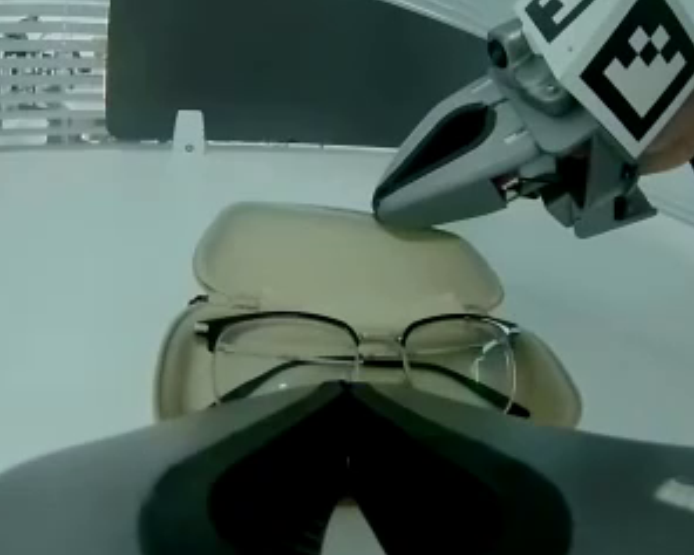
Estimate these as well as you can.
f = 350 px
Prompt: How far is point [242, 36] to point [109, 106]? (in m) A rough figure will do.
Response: roughly 0.20 metres

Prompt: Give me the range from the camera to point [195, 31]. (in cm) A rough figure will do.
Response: roughly 35 centimetres

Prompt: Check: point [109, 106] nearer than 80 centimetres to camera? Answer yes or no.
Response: yes

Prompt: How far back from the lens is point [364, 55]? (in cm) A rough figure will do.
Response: roughly 48 centimetres

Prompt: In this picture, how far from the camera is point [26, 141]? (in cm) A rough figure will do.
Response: roughly 34 centimetres

